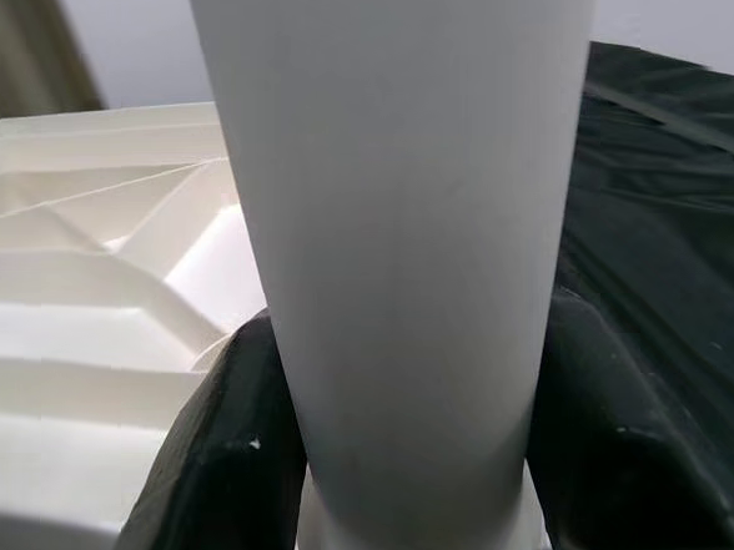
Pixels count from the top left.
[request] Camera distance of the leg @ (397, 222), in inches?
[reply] About 2.0 inches from the camera.
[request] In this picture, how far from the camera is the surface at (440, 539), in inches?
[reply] Depth: 2.8 inches.
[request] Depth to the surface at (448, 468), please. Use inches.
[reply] 2.5 inches or so.
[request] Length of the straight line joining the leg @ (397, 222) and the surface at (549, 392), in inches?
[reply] Just about 1.2 inches.
